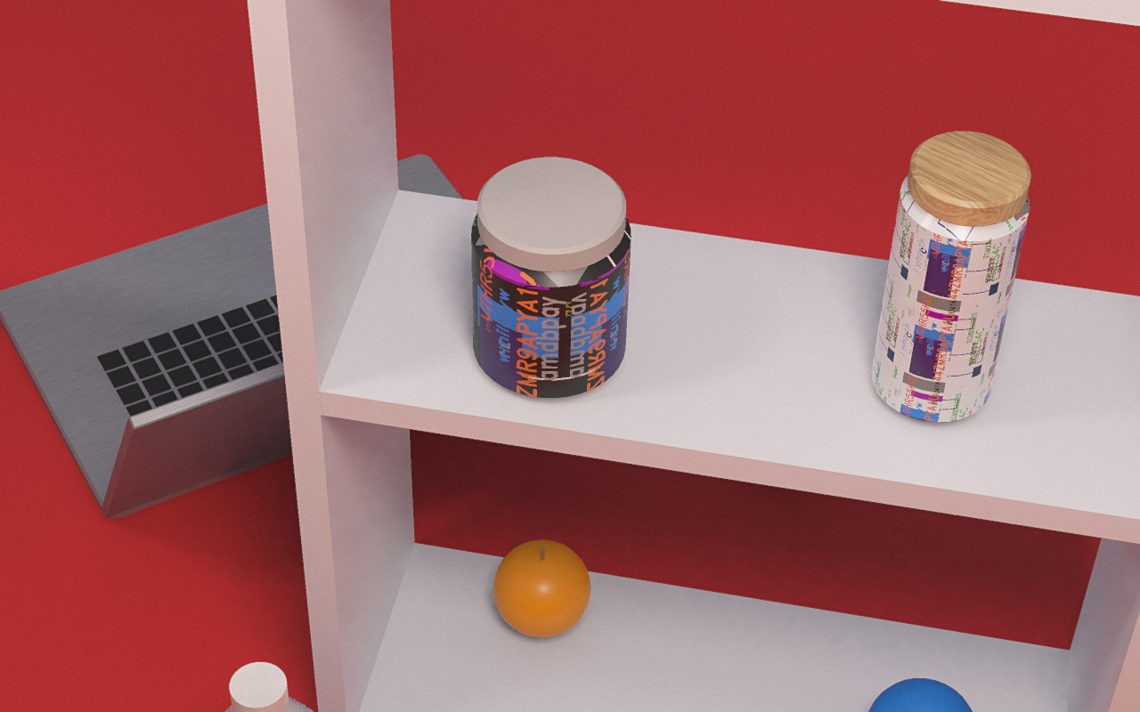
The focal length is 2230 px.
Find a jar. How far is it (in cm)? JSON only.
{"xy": [550, 277], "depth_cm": 107.2}
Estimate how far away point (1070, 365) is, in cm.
115.8
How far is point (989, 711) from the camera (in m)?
1.37
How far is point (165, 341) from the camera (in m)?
1.59
